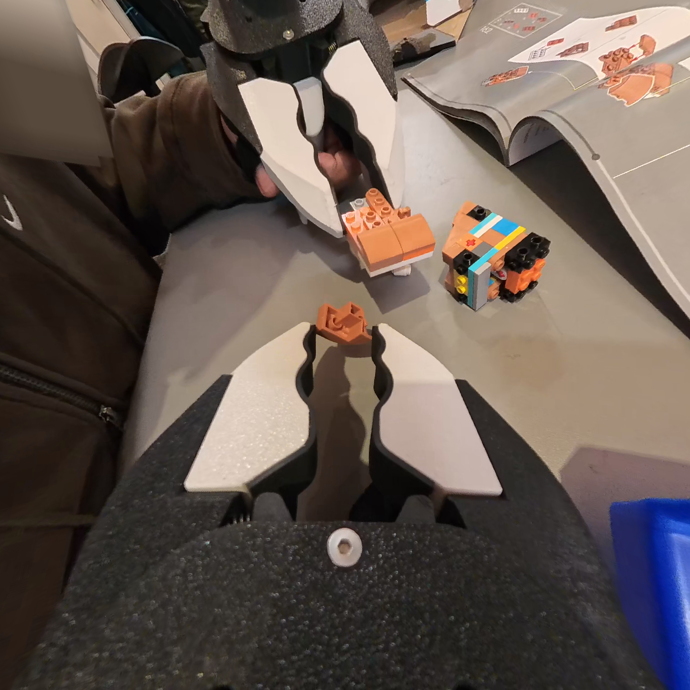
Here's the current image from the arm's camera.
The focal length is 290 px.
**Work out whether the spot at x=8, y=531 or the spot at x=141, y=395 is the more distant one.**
the spot at x=141, y=395

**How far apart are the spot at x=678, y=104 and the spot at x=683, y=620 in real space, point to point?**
20.3 cm

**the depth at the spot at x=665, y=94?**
13.7 cm

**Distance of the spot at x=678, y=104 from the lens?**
13.4 cm

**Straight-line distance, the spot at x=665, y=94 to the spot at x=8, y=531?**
39.1 cm

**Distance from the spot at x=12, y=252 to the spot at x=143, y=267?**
10.2 cm

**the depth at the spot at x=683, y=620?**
6.3 cm

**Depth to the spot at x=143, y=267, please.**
27.8 cm

